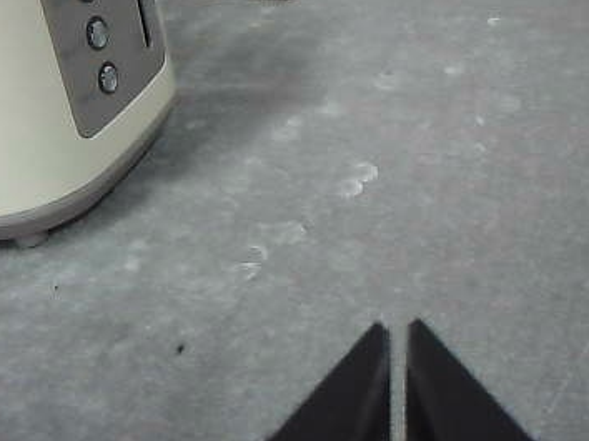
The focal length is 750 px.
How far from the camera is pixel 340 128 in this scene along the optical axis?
413mm

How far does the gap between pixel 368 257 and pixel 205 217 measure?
0.081m

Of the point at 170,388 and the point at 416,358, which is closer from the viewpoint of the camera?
the point at 416,358

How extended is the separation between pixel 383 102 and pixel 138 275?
18.1 centimetres

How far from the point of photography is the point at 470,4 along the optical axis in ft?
1.782

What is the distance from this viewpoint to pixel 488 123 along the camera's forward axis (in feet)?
1.326

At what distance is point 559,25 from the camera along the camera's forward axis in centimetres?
50.3

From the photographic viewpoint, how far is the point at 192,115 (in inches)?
17.17

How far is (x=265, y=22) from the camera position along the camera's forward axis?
1.769ft

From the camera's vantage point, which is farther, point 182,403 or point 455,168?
point 455,168

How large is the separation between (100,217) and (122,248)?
1.10 inches

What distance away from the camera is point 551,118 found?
404 mm

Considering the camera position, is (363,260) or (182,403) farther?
(363,260)

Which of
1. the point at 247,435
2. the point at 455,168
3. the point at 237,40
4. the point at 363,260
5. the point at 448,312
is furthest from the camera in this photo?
the point at 237,40

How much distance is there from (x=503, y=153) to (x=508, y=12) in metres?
0.195

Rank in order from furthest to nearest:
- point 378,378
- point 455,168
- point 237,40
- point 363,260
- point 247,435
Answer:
point 237,40, point 455,168, point 363,260, point 247,435, point 378,378

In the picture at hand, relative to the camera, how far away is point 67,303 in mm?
316

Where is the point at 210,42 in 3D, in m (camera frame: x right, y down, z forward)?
(-0.057, -0.121, 0.515)

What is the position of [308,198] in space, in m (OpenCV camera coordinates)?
(0.007, -0.010, 0.362)

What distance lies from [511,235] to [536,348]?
6.8cm

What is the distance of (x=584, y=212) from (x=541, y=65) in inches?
6.08

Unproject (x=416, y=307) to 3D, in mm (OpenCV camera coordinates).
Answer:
(48, 35, 297)

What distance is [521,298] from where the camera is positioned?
29.5 centimetres
